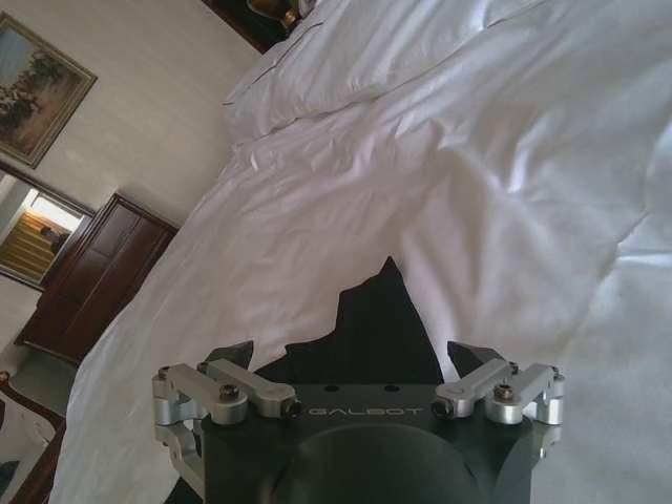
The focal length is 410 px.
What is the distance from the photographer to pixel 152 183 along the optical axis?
124.80 inches

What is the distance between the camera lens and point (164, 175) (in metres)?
3.195

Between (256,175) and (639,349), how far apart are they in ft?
2.988

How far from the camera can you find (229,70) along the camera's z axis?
324.0cm

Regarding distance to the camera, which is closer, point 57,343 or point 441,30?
point 441,30

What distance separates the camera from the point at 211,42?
314.7 cm

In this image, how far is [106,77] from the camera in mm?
2916

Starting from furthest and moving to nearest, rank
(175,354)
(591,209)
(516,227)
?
(175,354), (516,227), (591,209)

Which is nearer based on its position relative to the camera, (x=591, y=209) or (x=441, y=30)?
(x=591, y=209)

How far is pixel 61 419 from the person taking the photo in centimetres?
253.4

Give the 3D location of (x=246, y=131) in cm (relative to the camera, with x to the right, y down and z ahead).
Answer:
(-26.9, -39.2, 130.6)

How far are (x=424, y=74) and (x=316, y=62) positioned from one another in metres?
0.274

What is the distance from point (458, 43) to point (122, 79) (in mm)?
3150

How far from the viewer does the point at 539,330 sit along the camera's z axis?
25.4 centimetres

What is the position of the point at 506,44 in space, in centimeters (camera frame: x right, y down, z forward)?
(19.0, -22.8, 44.2)

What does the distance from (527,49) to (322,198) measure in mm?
334

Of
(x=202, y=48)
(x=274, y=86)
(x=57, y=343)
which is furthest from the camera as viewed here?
(x=202, y=48)

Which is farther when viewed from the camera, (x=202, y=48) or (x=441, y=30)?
(x=202, y=48)

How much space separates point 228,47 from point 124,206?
1.500 m

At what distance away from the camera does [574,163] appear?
0.290 m

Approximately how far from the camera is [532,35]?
0.414 m

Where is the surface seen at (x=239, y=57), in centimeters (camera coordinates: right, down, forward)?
(-72.1, -157.2, 324.9)

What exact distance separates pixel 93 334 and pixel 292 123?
97.69 inches
